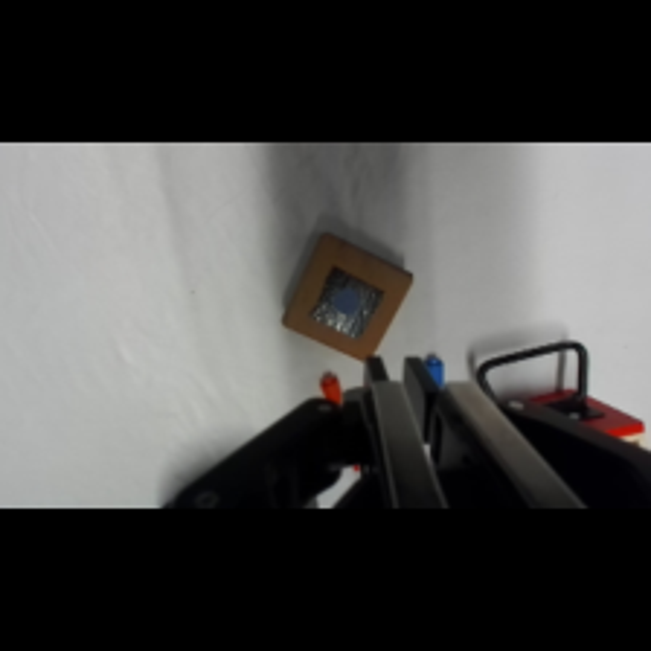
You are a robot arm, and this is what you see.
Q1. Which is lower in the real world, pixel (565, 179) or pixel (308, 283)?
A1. pixel (565, 179)

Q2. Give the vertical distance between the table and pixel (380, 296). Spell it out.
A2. four centimetres

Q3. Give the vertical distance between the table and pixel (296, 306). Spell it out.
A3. four centimetres

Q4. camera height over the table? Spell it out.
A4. thirty-five centimetres

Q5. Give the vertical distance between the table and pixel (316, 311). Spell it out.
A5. four centimetres

